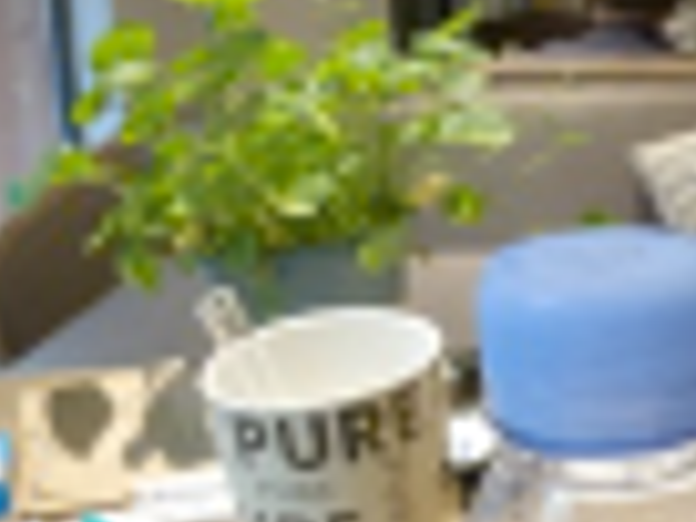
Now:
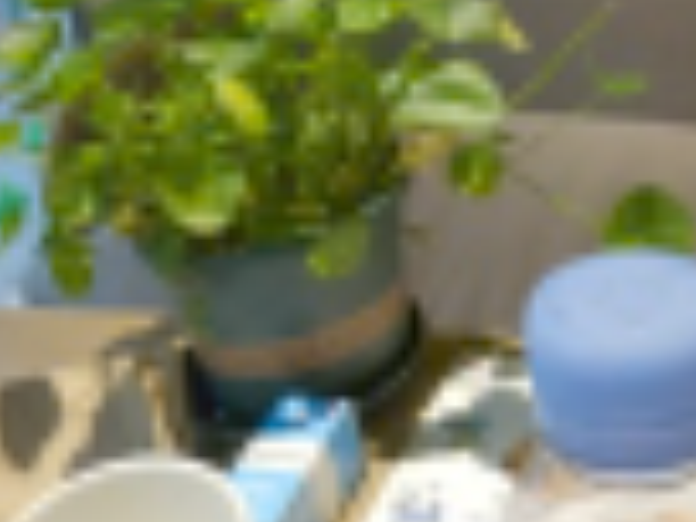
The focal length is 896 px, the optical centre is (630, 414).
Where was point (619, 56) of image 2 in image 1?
[487, 194]
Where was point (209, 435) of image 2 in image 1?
hidden
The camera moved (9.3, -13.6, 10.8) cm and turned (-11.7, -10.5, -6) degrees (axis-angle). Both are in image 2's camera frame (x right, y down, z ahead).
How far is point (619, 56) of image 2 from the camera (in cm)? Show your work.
Match in image 1: (487, 194)
Lens distortion: too large to triangulate
Estimated depth ≈ 126.9 cm
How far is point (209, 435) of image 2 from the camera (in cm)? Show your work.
Match in image 1: hidden, so can't triangulate
Estimated depth ≈ 44.7 cm
